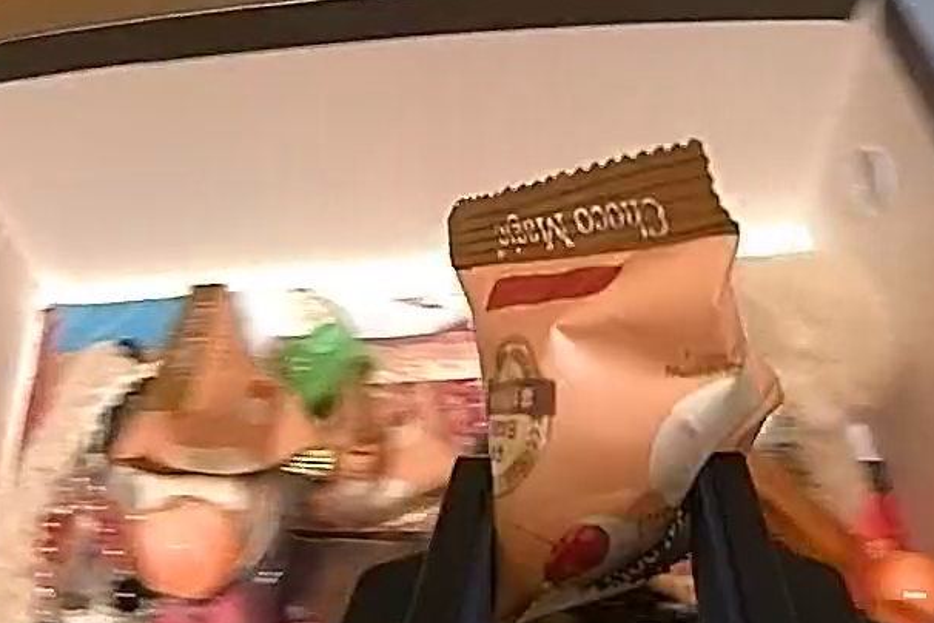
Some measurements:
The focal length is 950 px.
is the tan snack packet at x=620, y=372 thinner than 7.7 centimetres across
A) Yes B) No

A

What's the span of the tan snack packet at x=620, y=372 along its longest direction?
A) 5.0 centimetres B) 8.0 centimetres

A

what is distance between the tan snack packet at x=620, y=372 and the large dark-rimmed box at x=157, y=156
A) 12.0 centimetres B) 22.8 centimetres

B

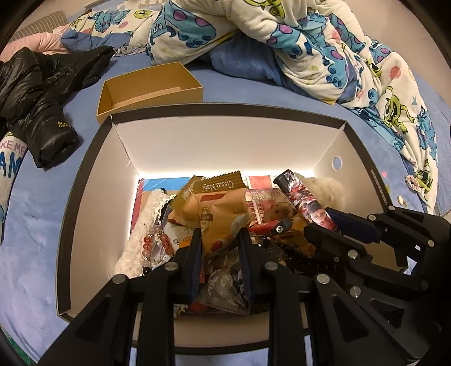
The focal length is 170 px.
what is distance between the small tan box at x=168, y=83 and the tan snack packet at x=224, y=212
A) 78.8 centimetres B) 41.7 centimetres

B

